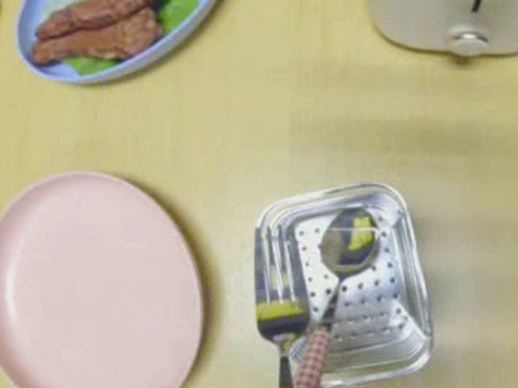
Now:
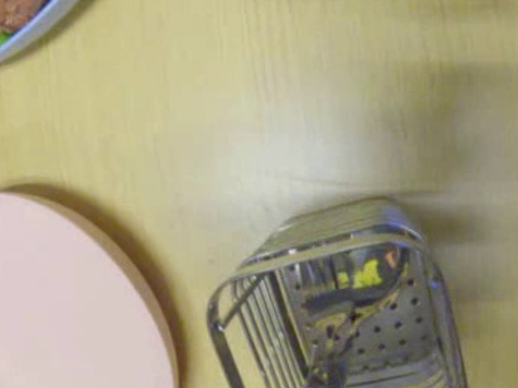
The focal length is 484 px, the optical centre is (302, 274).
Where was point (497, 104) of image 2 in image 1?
[462, 149]
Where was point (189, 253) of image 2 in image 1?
[228, 249]
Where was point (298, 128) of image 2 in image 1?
[320, 157]
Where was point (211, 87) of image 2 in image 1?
[263, 124]
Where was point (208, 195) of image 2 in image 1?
[248, 199]
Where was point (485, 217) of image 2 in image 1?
[450, 228]
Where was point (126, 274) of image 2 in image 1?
[177, 246]
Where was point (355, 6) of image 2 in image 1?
[369, 78]
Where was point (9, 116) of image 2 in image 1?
[102, 126]
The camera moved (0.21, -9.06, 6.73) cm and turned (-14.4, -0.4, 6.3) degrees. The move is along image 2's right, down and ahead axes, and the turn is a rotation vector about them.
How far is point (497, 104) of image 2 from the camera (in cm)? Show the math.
Match in image 1: (462, 149)
Lens distortion: too large to triangulate
Depth by eye ≈ 21.1 cm
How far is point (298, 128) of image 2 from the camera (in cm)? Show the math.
Match in image 1: (320, 157)
Lens distortion: too large to triangulate
Depth by eye ≈ 22.8 cm
